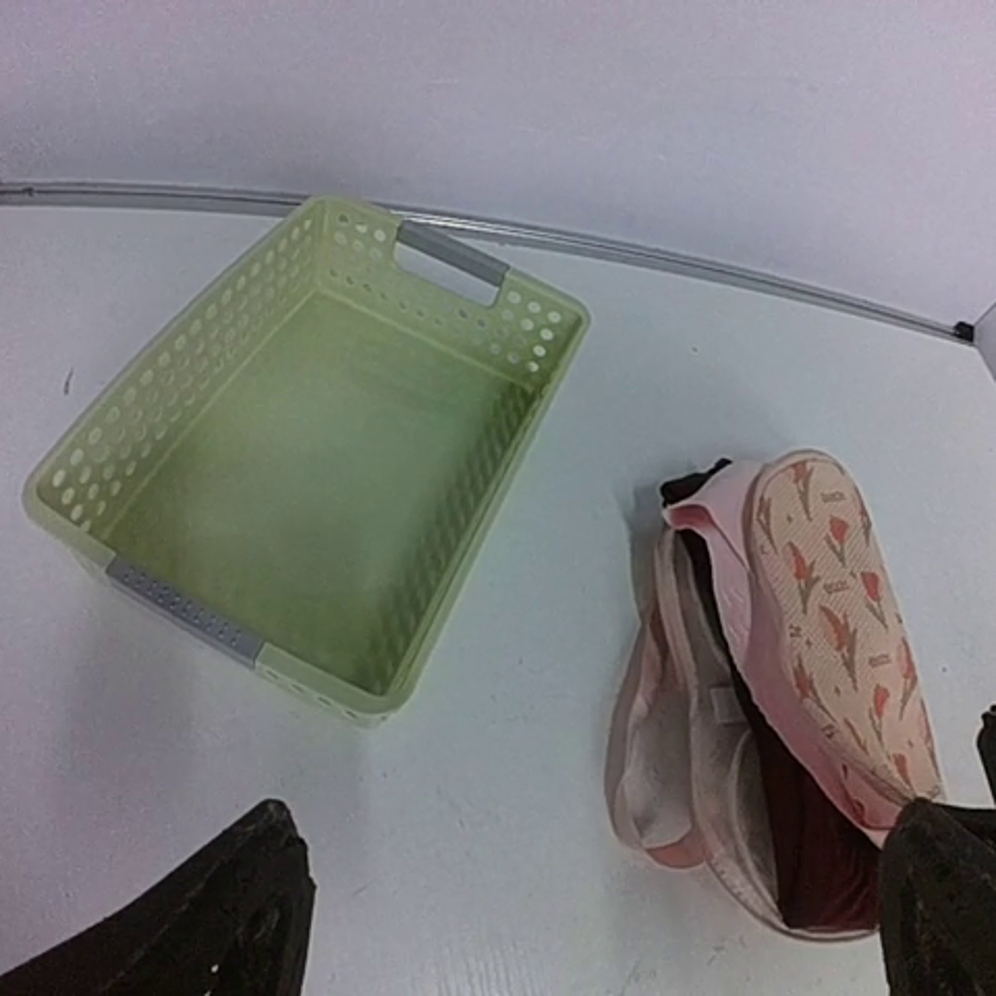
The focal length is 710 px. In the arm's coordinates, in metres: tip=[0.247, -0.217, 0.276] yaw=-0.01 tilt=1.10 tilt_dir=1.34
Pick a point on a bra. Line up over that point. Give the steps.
Bra: at (816, 831)
Spot straight below the gripper: (385, 890)
Gap right in the picture ≈ 0.216 m
Gap up in the picture ≈ 0.034 m
Picture right, in the arm's axes = (cos(yaw), sin(yaw)) = (cos(-0.01), sin(-0.01)) = (1.000, -0.010)
Picture up, in the arm's axes = (-sin(yaw), cos(yaw)) = (0.010, 1.000)
Move = gap right · picture right + gap up · picture up = 0.216 · (1.000, -0.010) + 0.034 · (0.010, 1.000) = (0.216, 0.032) m
Target = tip + move = (0.247, -0.217) + (0.216, 0.032) = (0.463, -0.185) m
Distance to move = √(0.216² + 0.032²) = 0.218 m
Lined up before moving (within 0.02 m)? 0.218 ≥ 0.02, so no
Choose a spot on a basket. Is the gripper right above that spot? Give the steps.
Basket: at (308, 488)
Spot straight below the gripper: (385, 890)
Gap right in the picture ≈ -0.075 m
Gap up in the picture ≈ 0.218 m
Picture right, in the arm's axes = (cos(yaw), sin(yaw)) = (cos(-0.01), sin(-0.01)) = (1.000, -0.010)
Picture up, in the arm's axes = (-sin(yaw), cos(yaw)) = (0.010, 1.000)
Move = gap right · picture right + gap up · picture up = -0.075 · (1.000, -0.010) + 0.218 · (0.010, 1.000) = (-0.073, 0.219) m
Target = tip + move = (0.247, -0.217) + (-0.073, 0.219) = (0.174, 0.002) m
Distance to move = √((-0.073)² + 0.219²) = 0.231 m
Lined up (within 0.02 m)? 0.231 ≥ 0.02, so no
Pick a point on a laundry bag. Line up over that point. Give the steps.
Laundry bag: at (828, 592)
Spot straight below the gripper: (385, 890)
Gap right in the picture ≈ 0.230 m
Gap up in the picture ≈ 0.174 m
Picture right, in the arm's axes = (cos(yaw), sin(yaw)) = (cos(-0.01), sin(-0.01)) = (1.000, -0.010)
Picture up, in the arm's axes = (-sin(yaw), cos(yaw)) = (0.010, 1.000)
Move = gap right · picture right + gap up · picture up = 0.230 · (1.000, -0.010) + 0.174 · (0.010, 1.000) = (0.232, 0.172) m
Target = tip + move = (0.247, -0.217) + (0.232, 0.172) = (0.479, -0.045) m
Distance to move = √(0.232² + 0.172²) = 0.289 m
Lined up before moving (within 0.02 m)? 0.289 ≥ 0.02, so no
